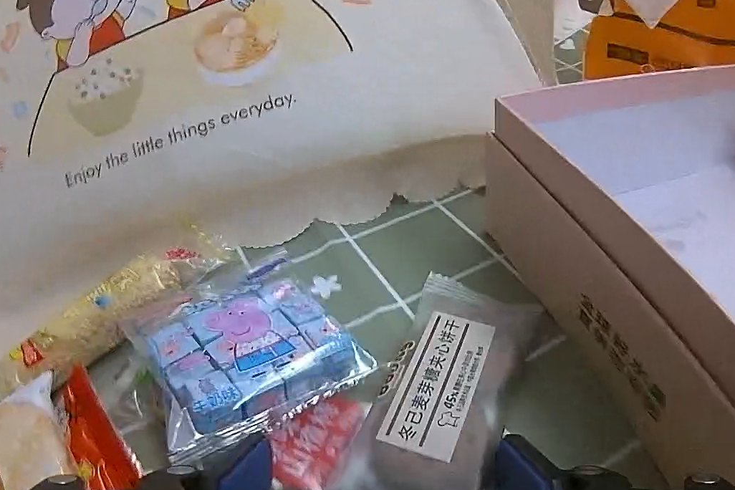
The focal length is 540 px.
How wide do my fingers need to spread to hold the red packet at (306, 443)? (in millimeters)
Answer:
Around 22 millimeters across.
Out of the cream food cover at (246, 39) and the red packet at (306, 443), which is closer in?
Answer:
The red packet, by the look of it.
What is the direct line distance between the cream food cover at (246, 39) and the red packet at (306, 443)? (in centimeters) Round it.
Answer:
I'd say 18 centimeters.
